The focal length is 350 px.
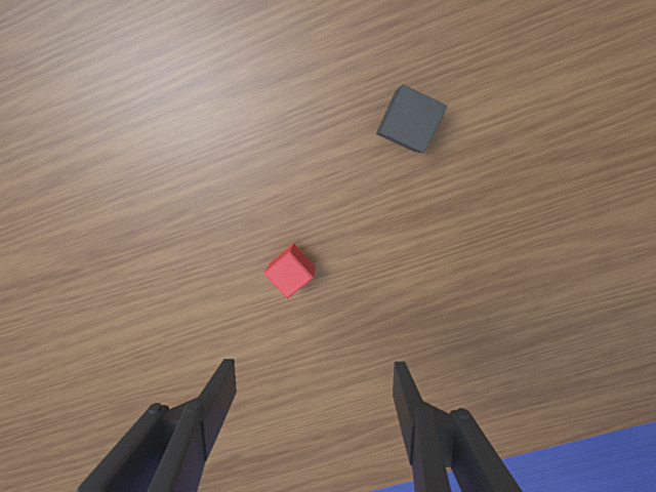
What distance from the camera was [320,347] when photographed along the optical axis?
317 mm

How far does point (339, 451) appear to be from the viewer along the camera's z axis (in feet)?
1.145

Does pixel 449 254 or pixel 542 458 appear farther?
pixel 542 458

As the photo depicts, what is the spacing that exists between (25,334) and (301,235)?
27.2cm

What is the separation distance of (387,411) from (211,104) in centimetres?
30.7

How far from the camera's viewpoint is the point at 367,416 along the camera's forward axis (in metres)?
0.336

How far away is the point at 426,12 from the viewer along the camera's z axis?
24.1 cm

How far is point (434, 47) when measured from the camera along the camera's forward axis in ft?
0.809

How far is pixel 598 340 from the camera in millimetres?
307

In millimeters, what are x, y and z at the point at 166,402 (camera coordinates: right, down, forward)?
(-155, 150, 338)

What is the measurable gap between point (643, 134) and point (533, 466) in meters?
0.469

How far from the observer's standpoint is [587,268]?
0.289 m

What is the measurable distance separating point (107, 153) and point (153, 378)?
0.205 metres

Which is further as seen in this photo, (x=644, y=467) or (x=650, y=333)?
(x=644, y=467)

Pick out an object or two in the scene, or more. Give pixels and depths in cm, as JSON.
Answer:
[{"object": "block", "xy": [290, 271], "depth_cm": 26.7}]

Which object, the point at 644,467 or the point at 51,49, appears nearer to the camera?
the point at 51,49

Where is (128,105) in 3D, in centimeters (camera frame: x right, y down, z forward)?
(-14.9, -10.5, 26.3)

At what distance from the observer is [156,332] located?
317 millimetres
